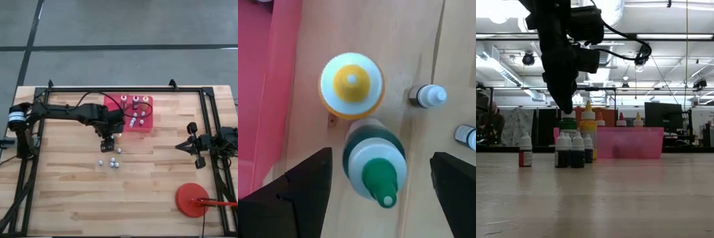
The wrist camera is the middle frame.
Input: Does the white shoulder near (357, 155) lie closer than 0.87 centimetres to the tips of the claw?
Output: no
